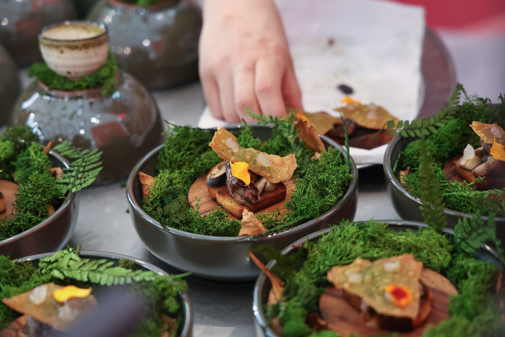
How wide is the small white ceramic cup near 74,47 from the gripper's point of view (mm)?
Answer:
63
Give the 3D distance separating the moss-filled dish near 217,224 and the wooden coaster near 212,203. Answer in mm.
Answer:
53
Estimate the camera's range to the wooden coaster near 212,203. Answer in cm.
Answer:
56.1
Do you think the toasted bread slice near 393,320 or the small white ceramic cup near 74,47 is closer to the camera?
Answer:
toasted bread slice
